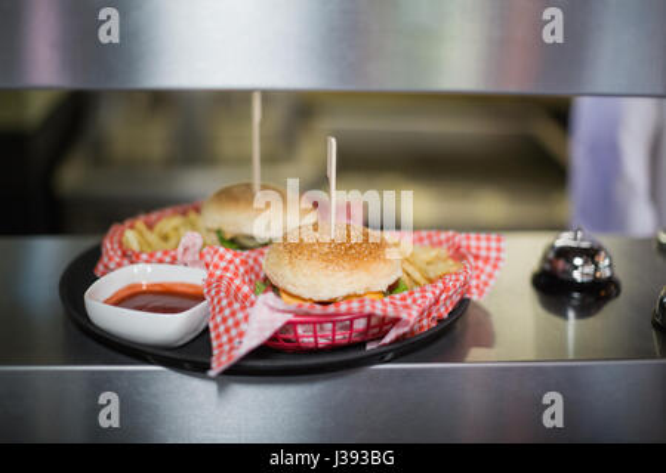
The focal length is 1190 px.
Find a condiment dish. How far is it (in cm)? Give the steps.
Pixel: (141, 318)
Opposite edges: (83, 297), (209, 314)
Span in pixels = sqrt((209 - 83)**2 + (314 - 297)**2) = 127 px
Real span ~ 10.7 cm
Distance = focal length * real span / span in pixels = 1190 * 10.7 / 127 = 100.3 cm
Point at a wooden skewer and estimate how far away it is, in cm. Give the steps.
Pixel: (256, 141)
Opposite edges: (255, 192), (256, 90)
Span in pixels = sqrt((256 - 255)**2 + (192 - 90)**2) = 102 px
Real span ~ 9.8 cm
Distance = focal length * real span / span in pixels = 1190 * 9.8 / 102 = 114.3 cm
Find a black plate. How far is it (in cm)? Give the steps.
Pixel: (250, 361)
Opposite edges: (67, 311), (437, 337)
Span in pixels = sqrt((437 - 67)**2 + (337 - 311)**2) = 371 px
Real span ~ 30.8 cm
Distance = focal length * real span / span in pixels = 1190 * 30.8 / 371 = 98.8 cm
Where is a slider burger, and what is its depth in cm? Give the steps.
Pixel: (332, 265)
Opposite edges: (264, 265), (400, 266)
Span in pixels = sqrt((400 - 264)**2 + (266 - 265)**2) = 136 px
Real span ~ 11.8 cm
Distance = focal length * real span / span in pixels = 1190 * 11.8 / 136 = 103.2 cm
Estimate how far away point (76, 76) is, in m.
0.94
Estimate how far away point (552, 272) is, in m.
1.19
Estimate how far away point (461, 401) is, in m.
1.00
